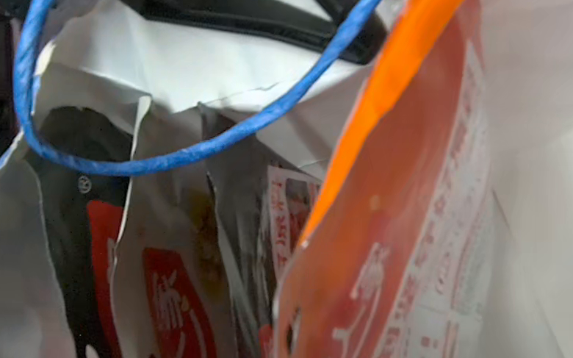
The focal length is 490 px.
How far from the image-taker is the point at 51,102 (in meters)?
0.169

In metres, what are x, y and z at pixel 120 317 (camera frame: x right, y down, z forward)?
(-0.049, 0.038, 0.148)

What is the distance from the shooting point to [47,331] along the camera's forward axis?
0.143 m

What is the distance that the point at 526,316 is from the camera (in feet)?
1.064

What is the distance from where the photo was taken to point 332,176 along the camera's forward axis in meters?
0.097

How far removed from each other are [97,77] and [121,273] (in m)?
0.068

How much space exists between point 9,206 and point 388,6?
0.121 meters

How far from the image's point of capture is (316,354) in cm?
10.7

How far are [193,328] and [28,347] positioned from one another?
0.056 meters

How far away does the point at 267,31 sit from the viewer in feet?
0.518

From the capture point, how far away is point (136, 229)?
0.164m

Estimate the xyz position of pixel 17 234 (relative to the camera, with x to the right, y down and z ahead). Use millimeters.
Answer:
(-76, 14, 140)

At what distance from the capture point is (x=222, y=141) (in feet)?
0.502

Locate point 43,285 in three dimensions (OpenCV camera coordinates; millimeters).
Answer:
(-70, 28, 145)

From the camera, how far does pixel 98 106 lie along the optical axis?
0.187 metres
